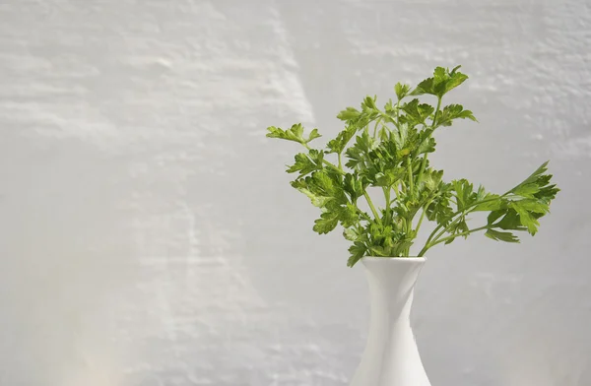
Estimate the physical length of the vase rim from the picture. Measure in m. It's 0.037 meters long.
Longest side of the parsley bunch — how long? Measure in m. About 0.170 meters.
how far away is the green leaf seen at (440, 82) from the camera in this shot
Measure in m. I'd say 0.577 meters.
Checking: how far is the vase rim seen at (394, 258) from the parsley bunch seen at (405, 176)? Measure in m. About 0.054 meters, straight-line.
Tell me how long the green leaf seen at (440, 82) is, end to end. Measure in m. close to 0.033 meters
